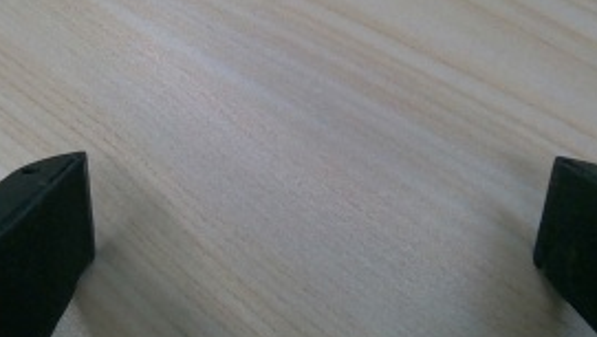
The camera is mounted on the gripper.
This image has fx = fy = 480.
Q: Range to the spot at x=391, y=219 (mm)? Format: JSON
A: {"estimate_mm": 104}
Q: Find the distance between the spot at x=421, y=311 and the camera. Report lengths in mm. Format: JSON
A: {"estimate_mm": 97}
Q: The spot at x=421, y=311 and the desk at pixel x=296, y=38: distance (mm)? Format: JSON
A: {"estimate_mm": 71}
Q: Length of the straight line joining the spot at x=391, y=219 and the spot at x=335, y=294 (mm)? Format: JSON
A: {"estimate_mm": 20}
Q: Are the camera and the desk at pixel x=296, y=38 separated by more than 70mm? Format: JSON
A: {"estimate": true}
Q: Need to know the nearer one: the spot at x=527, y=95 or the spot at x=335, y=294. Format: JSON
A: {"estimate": "spot at x=335, y=294"}
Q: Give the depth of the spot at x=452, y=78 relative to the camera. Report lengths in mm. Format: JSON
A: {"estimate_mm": 120}
